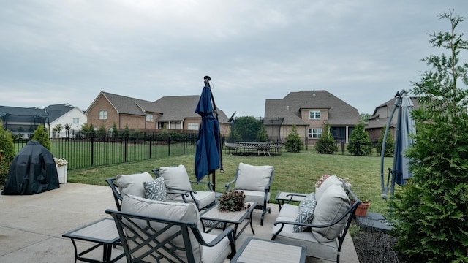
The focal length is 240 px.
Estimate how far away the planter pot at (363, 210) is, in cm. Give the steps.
Endpoints: (355, 215), (369, 203)
True span: about 33.7 cm
Span in pixels = sqrt((369 - 355)^2 + (215 - 203)^2) = 18 px
Depth = focal length * true span / span in pixels = 240 * 33.7 / 18 = 449.3 cm
